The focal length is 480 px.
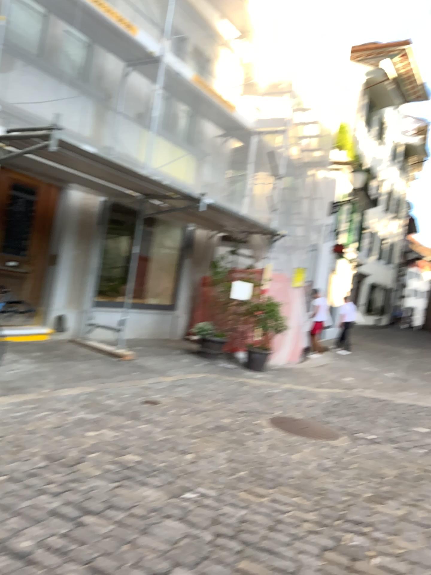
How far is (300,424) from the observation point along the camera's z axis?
4699mm

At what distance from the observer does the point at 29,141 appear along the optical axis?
4.39 m

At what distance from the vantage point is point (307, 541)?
2.55 m

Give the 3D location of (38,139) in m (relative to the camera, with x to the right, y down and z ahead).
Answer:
(-1.64, -1.32, 4.45)

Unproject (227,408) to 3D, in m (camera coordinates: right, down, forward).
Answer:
(0.12, 1.32, 4.96)

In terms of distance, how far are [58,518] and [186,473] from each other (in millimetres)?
977

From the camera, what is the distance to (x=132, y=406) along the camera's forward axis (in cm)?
456

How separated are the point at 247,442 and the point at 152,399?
1.28 metres

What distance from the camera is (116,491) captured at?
9.20ft

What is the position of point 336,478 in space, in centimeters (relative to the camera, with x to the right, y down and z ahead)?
(88, 142, 345)

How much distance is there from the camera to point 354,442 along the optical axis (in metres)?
4.30

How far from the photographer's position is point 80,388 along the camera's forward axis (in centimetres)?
490

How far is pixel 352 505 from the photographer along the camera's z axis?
3.04 m

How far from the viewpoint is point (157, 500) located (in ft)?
9.07

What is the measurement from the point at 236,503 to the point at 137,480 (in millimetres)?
628
